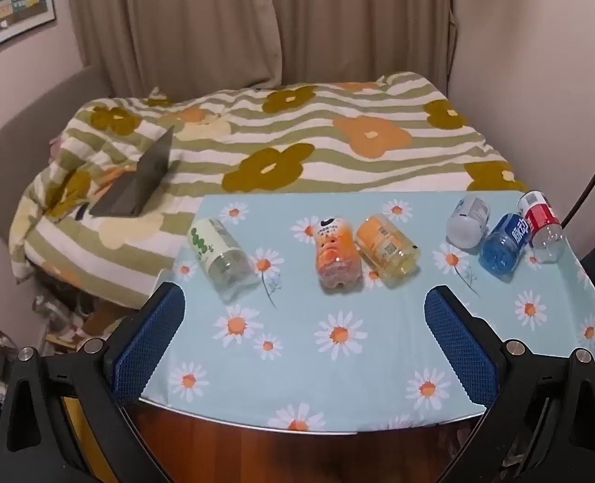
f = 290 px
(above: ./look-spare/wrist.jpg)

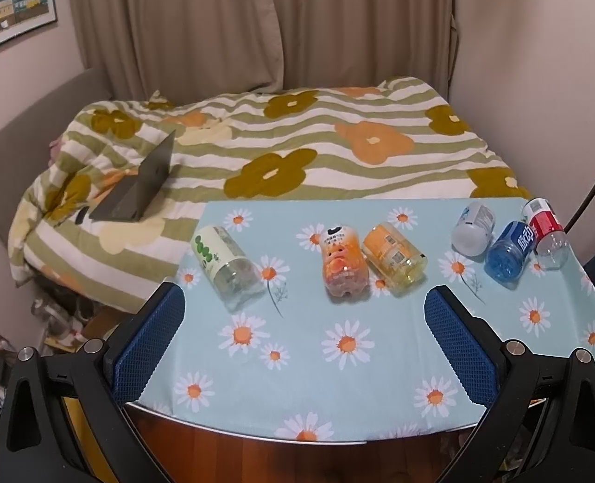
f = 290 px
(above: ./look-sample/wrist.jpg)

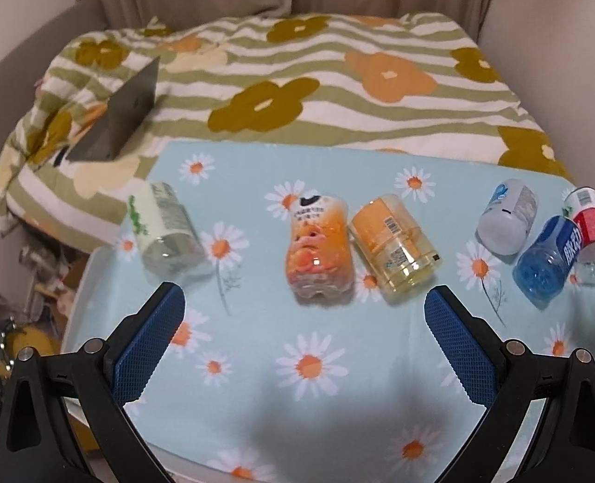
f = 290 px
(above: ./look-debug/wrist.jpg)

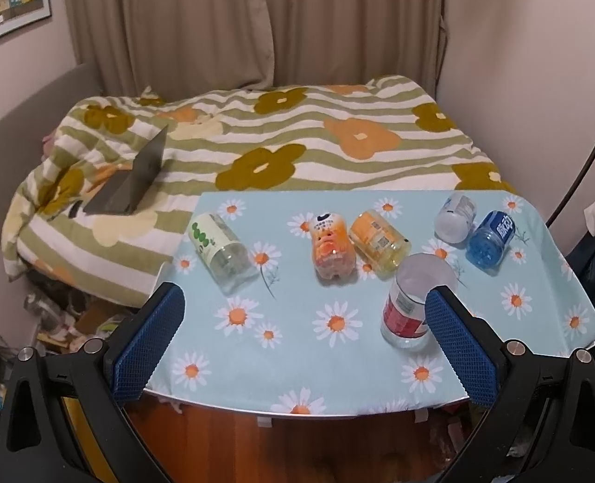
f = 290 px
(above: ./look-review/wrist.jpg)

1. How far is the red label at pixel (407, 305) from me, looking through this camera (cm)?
25.8
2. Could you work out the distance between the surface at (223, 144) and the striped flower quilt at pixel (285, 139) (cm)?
25.0
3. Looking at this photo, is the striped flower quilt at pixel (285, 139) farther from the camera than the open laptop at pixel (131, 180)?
yep
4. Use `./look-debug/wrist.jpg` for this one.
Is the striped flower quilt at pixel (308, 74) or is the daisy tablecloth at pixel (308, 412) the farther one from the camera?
striped flower quilt
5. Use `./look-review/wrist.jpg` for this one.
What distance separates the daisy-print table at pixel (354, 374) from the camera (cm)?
31.5
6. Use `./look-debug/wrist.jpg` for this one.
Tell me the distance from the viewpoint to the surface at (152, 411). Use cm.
22.2
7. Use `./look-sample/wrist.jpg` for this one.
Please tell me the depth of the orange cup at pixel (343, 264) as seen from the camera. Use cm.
34.8
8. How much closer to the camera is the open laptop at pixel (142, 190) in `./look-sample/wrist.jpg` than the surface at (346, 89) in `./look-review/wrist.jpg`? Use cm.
56.7
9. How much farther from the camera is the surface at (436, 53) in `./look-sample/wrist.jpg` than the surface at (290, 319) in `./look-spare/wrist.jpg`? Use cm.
83.9
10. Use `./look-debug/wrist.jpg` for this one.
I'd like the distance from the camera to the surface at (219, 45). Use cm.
89.4
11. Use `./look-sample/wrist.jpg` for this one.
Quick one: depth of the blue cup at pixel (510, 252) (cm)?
32.3
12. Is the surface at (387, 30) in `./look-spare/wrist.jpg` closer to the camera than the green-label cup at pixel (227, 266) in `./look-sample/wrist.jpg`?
nope
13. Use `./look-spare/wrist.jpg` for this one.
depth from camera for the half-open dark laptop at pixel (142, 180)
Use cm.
75.1
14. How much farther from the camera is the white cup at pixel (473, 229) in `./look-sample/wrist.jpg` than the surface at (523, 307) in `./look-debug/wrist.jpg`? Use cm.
12.2
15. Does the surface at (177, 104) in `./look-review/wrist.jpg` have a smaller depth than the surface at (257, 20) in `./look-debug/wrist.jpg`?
nope
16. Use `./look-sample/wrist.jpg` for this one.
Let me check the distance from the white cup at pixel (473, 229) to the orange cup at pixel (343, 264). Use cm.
20.5
